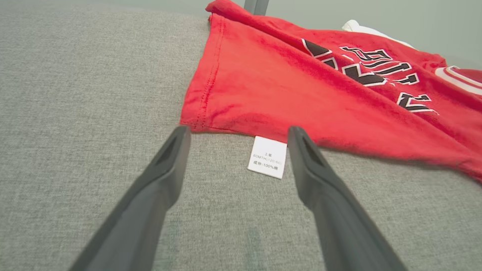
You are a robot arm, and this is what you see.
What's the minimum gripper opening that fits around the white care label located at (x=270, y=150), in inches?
1.0
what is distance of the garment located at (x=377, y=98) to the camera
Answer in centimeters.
24.8
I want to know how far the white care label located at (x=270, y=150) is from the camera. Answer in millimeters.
189
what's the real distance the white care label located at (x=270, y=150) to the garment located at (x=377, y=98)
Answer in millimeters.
141
